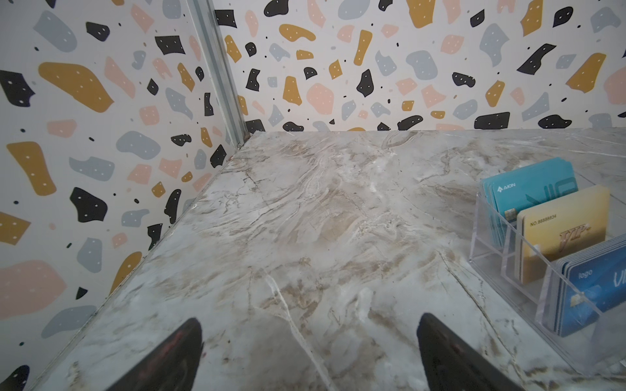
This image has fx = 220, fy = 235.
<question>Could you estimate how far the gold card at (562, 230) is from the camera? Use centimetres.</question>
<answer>About 17.1 cm</answer>
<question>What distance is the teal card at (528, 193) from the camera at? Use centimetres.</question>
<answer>About 18.8 cm</answer>
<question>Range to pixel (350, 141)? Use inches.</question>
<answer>About 16.7 in</answer>
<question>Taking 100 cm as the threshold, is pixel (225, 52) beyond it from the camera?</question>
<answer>No</answer>
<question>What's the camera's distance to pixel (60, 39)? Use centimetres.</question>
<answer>About 23.3 cm</answer>
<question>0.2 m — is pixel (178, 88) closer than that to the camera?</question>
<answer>No</answer>
